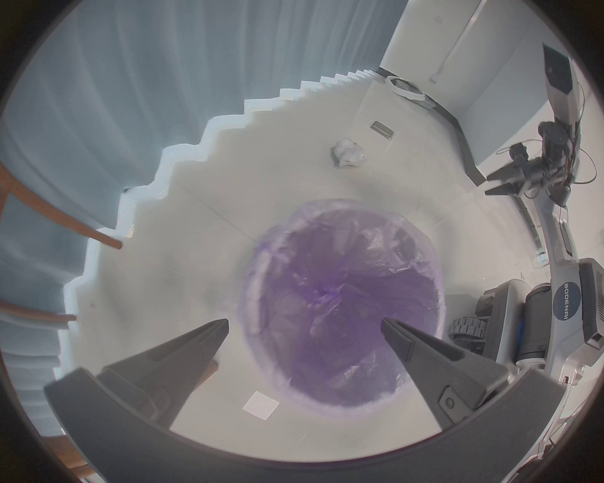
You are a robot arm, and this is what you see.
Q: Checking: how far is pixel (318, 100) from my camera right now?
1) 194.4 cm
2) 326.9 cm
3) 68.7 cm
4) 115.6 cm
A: 3) 68.7 cm
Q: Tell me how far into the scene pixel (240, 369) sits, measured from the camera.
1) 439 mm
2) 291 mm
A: 2) 291 mm
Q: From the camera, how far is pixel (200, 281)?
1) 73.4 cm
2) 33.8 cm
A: 2) 33.8 cm
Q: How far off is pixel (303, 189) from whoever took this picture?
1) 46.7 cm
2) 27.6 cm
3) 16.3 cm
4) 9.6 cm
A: 1) 46.7 cm
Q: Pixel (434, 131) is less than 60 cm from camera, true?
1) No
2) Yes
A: 1) No
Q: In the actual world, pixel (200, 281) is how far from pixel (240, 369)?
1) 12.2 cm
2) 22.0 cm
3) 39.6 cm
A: 2) 22.0 cm
